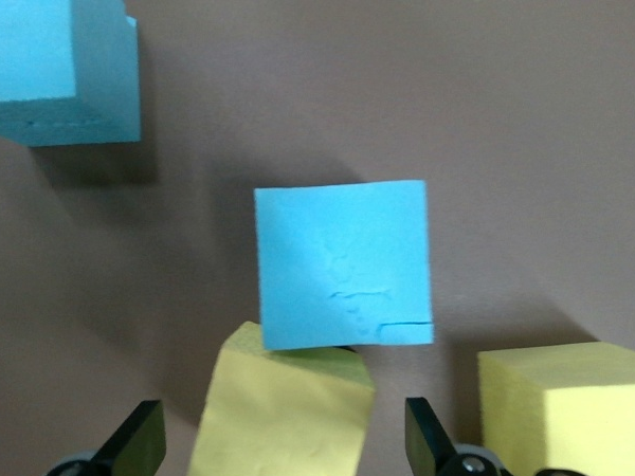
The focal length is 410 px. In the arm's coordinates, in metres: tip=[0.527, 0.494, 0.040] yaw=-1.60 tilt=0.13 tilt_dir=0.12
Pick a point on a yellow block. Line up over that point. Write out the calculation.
Yellow block: at (280, 441)
Where the gripper would land: (285, 404)
Error right in the image: about 0.000 m
Error up in the image: about -0.008 m
Image right, in the arm's axes = (cos(yaw), sin(yaw)) = (cos(-1.60), sin(-1.60)) = (-0.029, -1.000)
Image up, in the arm's axes = (-sin(yaw), cos(yaw)) = (1.000, -0.029)
Move = error right * image right + error up * image up = 0.000 * (-0.029, -1.000) + (-0.008) * (1.000, -0.029) = (-0.008, 0.000) m
New position = tip + move = (0.527, 0.494) + (-0.008, 0.000) = (0.519, 0.494) m
Distance to move = sqrt((-0.008)^2 + 0.000^2) = 0.008 m
Lined up already (within 0.02 m)? 0.008 < 0.02, so yes
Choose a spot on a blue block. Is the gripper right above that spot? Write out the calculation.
Blue block: at (344, 270)
Where the gripper would land: (285, 404)
Error right in the image: about 0.023 m
Error up in the image: about 0.054 m
Image right, in the arm's axes = (cos(yaw), sin(yaw)) = (cos(-1.60), sin(-1.60)) = (-0.029, -1.000)
Image up, in the arm's axes = (-sin(yaw), cos(yaw)) = (1.000, -0.029)
Move = error right * image right + error up * image up = 0.023 * (-0.029, -1.000) + 0.054 * (1.000, -0.029) = (0.053, -0.025) m
New position = tip + move = (0.527, 0.494) + (0.053, -0.025) = (0.580, 0.469) m
Distance to move = sqrt(0.053^2 + (-0.025)^2) = 0.059 m
Lined up (within 0.02 m)? 0.059 >= 0.02, so no
